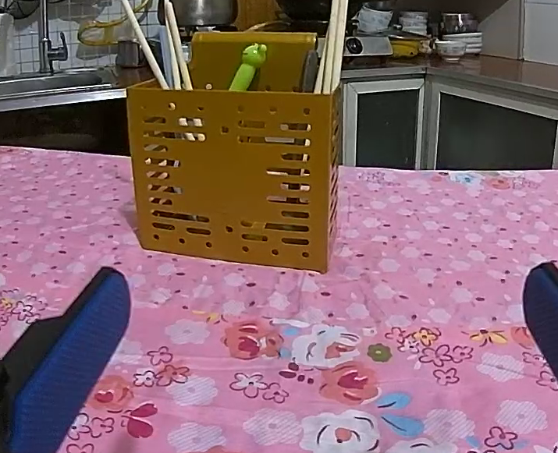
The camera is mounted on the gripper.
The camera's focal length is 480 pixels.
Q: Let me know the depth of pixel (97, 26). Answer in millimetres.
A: 1402 mm, roughly.
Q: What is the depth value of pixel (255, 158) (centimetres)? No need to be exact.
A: Estimated at 33 cm.
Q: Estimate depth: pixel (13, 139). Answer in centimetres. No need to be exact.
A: It's about 108 cm away.
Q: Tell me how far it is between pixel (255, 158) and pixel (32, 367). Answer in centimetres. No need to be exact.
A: 26 cm or so.
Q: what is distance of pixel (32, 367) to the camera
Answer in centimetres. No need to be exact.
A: I'd estimate 8 cm.
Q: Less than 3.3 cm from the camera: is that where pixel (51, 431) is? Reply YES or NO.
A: NO
